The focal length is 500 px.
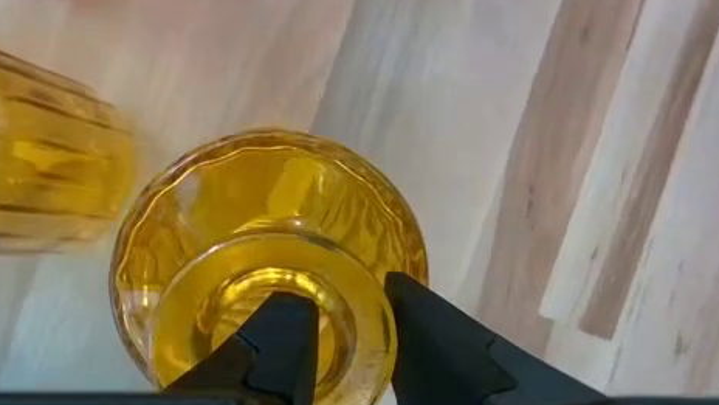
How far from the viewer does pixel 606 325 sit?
0.28m

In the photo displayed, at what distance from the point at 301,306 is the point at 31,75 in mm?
119

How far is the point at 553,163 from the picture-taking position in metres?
0.27

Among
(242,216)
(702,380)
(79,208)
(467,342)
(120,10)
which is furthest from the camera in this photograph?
(702,380)

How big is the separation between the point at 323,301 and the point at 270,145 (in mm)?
35

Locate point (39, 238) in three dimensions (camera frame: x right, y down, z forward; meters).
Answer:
(-0.100, 0.011, 0.147)

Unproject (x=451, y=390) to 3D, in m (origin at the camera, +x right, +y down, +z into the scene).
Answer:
(0.012, 0.025, 0.067)

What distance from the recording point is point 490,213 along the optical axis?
0.873ft

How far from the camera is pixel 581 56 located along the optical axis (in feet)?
0.91

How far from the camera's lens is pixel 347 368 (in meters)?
0.09

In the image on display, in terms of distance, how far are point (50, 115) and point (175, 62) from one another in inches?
2.75

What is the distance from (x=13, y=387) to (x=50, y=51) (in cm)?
13.5

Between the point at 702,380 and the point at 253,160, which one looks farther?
the point at 702,380

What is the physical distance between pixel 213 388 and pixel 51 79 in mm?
148

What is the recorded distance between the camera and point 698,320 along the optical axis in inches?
11.26

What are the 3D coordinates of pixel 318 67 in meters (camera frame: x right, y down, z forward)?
(-0.017, -0.056, 0.209)

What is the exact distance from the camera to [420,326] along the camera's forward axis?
0.08 m

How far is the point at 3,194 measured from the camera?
4.62 inches

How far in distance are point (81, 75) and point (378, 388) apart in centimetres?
17.4

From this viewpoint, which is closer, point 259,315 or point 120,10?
point 259,315

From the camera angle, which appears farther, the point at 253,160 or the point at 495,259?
the point at 495,259

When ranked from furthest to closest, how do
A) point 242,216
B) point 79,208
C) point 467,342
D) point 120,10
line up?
point 120,10 > point 79,208 > point 242,216 > point 467,342

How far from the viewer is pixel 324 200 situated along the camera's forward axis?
0.327 ft
